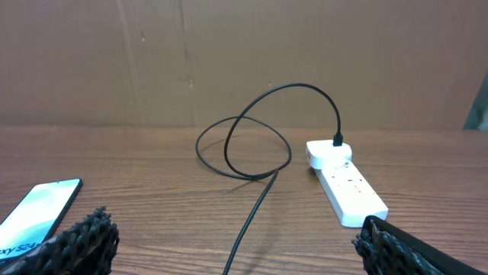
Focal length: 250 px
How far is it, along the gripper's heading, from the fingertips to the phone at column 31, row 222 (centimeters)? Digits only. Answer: 18.5
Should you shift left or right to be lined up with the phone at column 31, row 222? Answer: left
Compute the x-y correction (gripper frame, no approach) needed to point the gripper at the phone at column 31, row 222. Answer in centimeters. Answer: 29.2 to the left and 17.8 down
